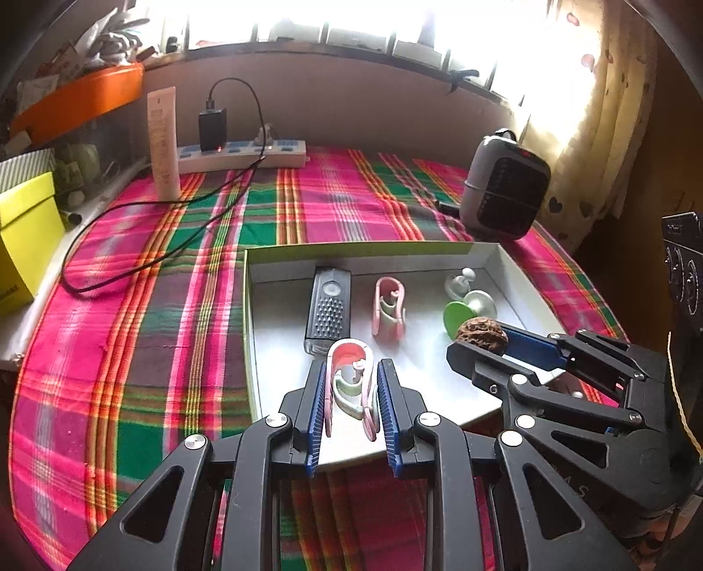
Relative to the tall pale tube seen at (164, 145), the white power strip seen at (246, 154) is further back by 11.8 centimetres.
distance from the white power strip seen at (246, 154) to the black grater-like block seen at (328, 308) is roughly 30.6 centimetres
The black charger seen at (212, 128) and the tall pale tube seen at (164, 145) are 12.5 centimetres apart.
